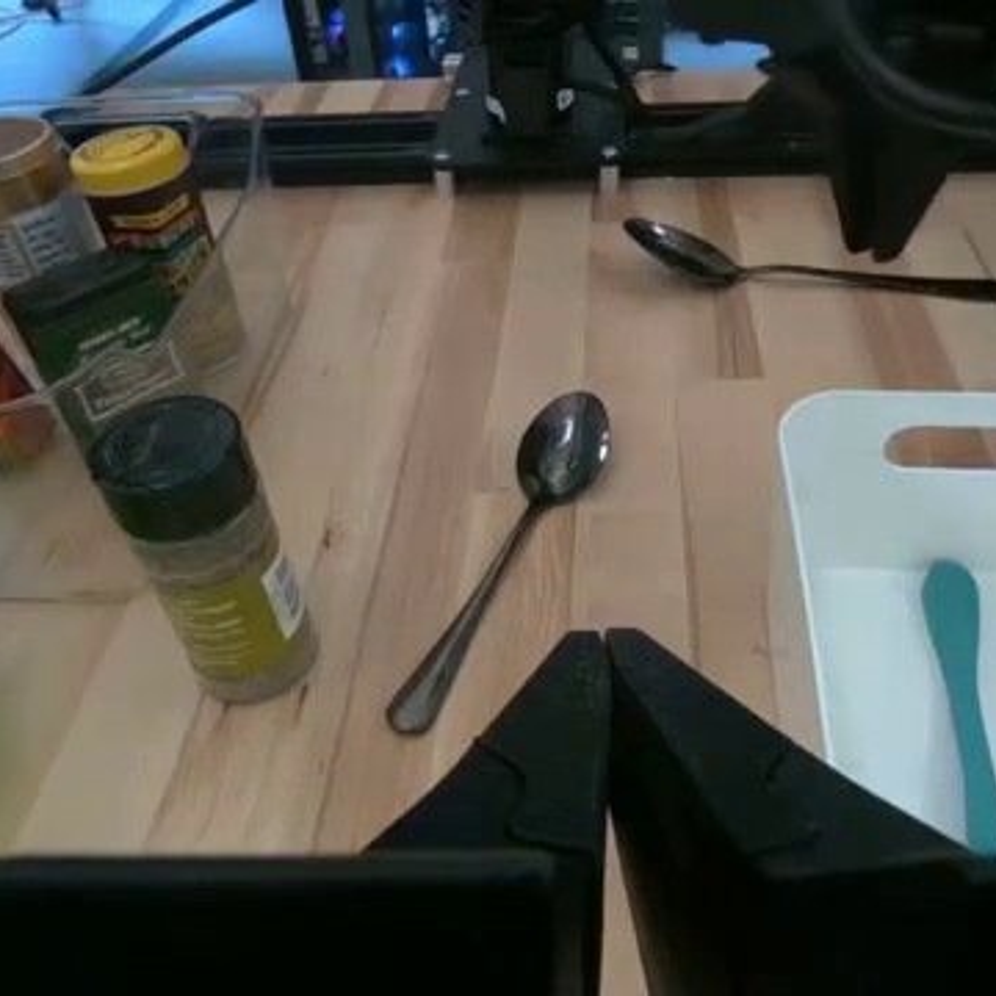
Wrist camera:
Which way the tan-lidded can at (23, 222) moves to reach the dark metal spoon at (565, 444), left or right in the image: right.
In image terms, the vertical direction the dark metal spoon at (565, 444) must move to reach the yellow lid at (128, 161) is up.
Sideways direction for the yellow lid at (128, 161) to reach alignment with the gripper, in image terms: right.
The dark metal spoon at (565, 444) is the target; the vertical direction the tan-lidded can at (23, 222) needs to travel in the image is down.
